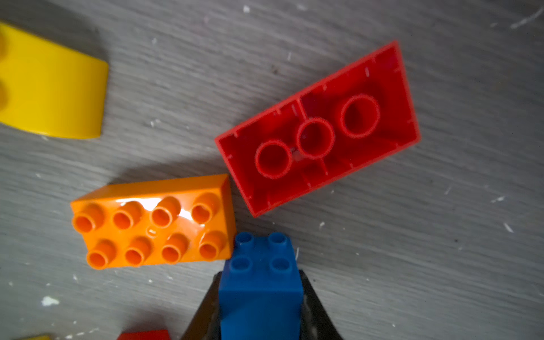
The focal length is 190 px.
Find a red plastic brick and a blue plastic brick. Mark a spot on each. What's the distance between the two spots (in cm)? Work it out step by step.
Red plastic brick: pixel (374, 121), depth ≈ 6.3 cm
Blue plastic brick: pixel (261, 292), depth ≈ 7.0 cm
Offset across the image ≈ 6.8 cm
Depth offset = 7.0 - 6.3 = 0.7 cm
Total distance = √(offset across the image² + depth offset²) = √(6.8² + 0.7²) = 6.8 cm
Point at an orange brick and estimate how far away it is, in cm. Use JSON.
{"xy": [157, 222], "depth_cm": 7.7}
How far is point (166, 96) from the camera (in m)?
0.082
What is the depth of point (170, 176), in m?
0.092
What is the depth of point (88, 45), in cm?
7.8
